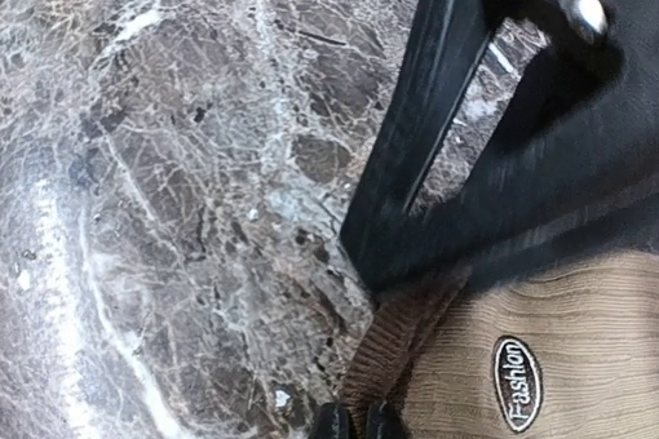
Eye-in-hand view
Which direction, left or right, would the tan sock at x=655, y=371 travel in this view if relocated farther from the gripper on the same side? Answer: right
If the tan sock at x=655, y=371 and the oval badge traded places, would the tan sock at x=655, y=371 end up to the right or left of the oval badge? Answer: left
